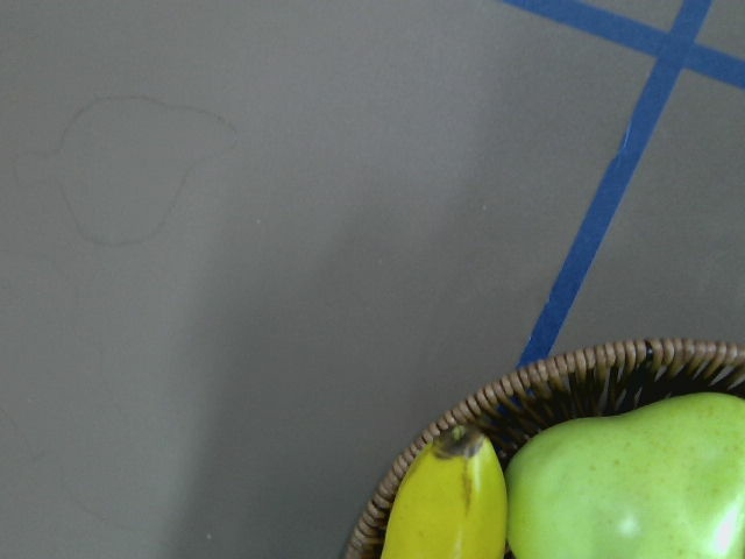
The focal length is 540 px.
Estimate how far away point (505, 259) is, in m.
0.224
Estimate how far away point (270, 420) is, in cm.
24.3
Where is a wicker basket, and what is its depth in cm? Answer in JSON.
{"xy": [609, 379], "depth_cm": 19.6}
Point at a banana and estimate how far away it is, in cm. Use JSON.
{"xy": [448, 512], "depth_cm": 16.1}
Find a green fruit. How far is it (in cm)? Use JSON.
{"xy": [640, 483], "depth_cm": 15.7}
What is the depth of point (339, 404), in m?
0.239
